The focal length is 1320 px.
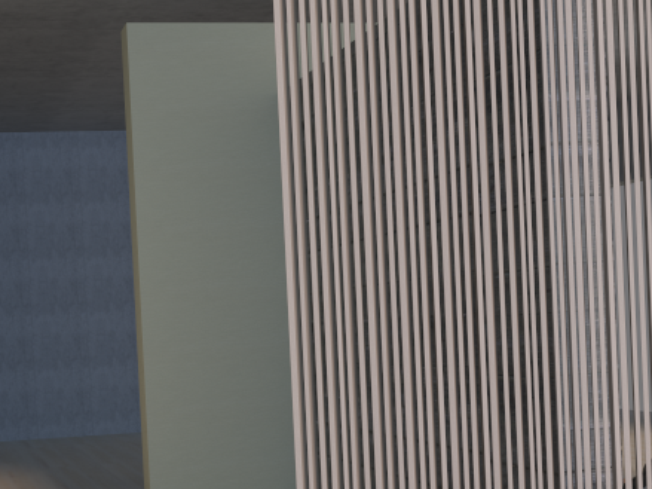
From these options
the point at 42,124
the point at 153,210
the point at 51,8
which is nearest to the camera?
the point at 153,210

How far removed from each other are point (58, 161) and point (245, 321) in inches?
216

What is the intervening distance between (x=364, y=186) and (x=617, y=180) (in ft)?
2.29

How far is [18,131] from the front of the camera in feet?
38.5

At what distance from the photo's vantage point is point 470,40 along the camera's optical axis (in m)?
3.48

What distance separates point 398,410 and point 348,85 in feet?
2.73

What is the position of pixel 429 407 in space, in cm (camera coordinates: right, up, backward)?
(27, -42, -339)

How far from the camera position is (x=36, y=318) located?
38.4 ft

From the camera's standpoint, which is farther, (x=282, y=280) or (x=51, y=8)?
(x=51, y=8)

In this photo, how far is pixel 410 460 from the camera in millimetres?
3362

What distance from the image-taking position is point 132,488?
7.70m

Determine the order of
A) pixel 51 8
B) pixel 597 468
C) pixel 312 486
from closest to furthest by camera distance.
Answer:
pixel 312 486 → pixel 597 468 → pixel 51 8

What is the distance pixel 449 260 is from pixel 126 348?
882cm

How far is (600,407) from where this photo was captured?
409cm

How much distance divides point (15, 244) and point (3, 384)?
4.13 ft

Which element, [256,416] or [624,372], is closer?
[624,372]

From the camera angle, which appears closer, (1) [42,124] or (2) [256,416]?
(2) [256,416]

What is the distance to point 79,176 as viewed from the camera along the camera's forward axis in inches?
469

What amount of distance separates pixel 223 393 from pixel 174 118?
4.75 feet

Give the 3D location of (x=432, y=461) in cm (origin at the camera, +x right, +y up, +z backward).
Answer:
(27, -56, -338)

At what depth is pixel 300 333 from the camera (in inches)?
132

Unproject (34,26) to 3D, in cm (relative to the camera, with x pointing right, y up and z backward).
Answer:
(-172, 129, -783)

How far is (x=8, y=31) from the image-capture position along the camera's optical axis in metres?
7.93
